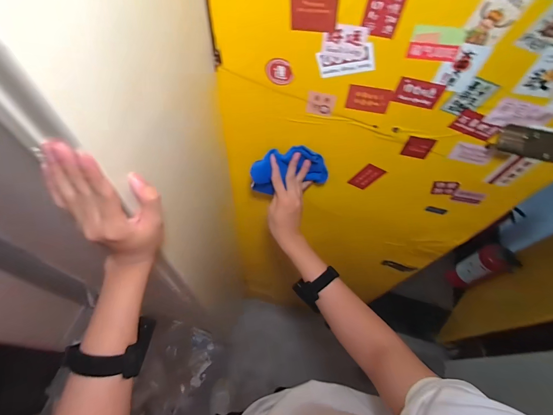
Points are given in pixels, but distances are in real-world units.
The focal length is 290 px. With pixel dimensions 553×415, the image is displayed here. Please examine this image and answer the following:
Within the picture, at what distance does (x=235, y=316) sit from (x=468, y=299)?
1.288 meters

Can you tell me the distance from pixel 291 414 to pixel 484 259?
1.439 metres

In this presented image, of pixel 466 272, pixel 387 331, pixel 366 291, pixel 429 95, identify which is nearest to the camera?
pixel 429 95

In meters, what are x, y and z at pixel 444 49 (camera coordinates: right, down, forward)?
(0.186, -0.175, 0.324)

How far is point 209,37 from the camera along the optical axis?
1.237 feet

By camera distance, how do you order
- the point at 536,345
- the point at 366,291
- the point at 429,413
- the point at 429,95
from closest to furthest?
the point at 429,413, the point at 429,95, the point at 366,291, the point at 536,345

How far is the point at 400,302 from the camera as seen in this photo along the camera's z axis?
170.4 centimetres

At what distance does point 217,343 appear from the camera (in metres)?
1.471

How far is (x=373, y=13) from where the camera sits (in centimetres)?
31.0

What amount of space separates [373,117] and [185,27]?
271 millimetres

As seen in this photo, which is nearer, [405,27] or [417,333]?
[405,27]

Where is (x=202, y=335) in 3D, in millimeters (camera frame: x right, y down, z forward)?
(-369, 641, 1469)

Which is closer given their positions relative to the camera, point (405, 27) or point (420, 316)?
point (405, 27)

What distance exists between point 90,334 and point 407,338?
5.569 ft

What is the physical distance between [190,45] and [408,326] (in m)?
1.796

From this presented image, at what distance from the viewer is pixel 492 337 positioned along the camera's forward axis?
1.512 metres

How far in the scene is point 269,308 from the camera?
1491 mm

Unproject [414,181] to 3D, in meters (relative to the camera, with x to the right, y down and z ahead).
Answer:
(0.296, -0.056, 0.629)

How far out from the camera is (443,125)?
0.407 metres

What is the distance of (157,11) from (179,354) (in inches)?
55.95

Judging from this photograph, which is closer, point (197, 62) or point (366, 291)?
point (197, 62)

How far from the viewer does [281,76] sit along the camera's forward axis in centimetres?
40.3

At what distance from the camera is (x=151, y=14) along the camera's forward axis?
317 mm
